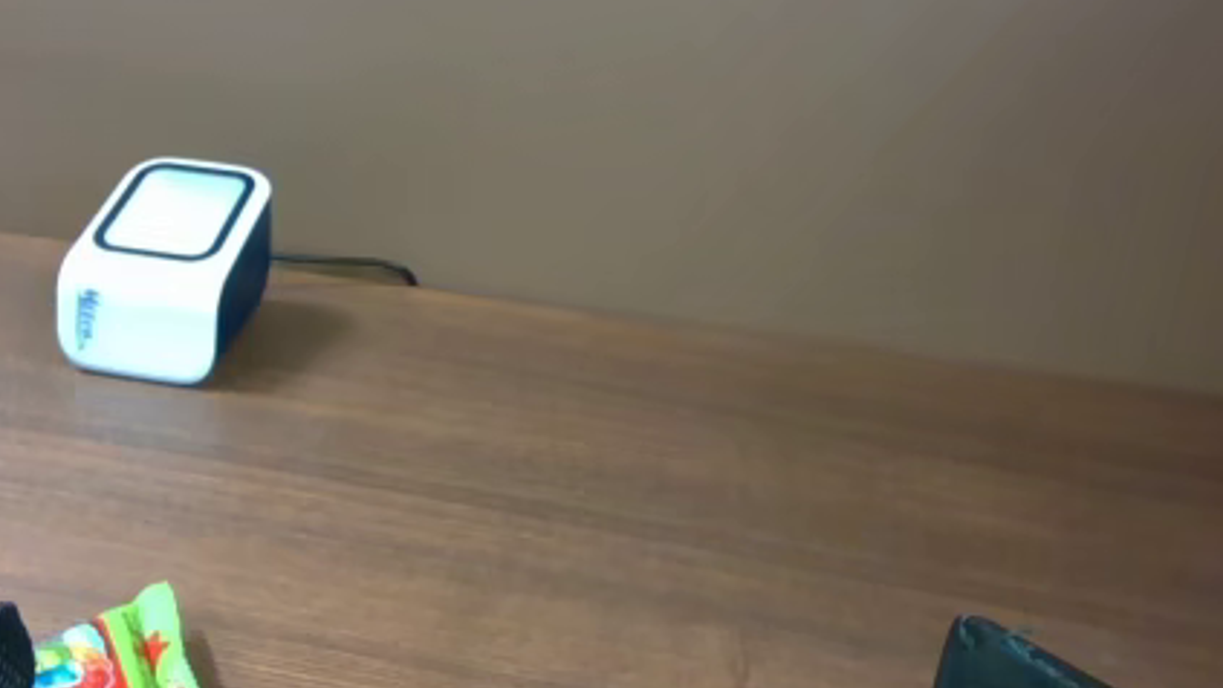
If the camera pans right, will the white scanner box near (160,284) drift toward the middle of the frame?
No.
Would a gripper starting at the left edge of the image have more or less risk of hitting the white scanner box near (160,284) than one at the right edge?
More.
